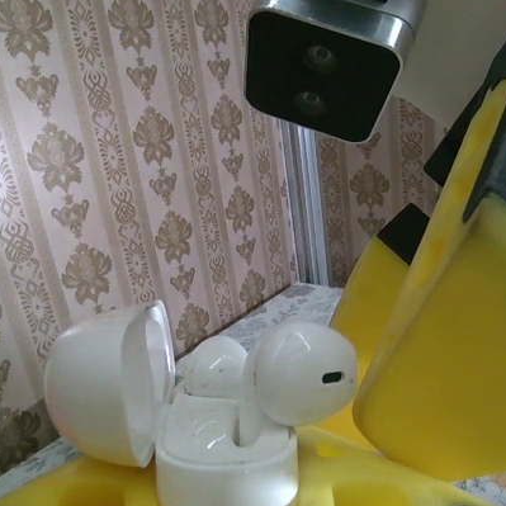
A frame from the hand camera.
[request] What's the minimum gripper opening that fits around the small white glossy plastic earbud at (x=299, y=369)?
[reply] 0.6 inches.
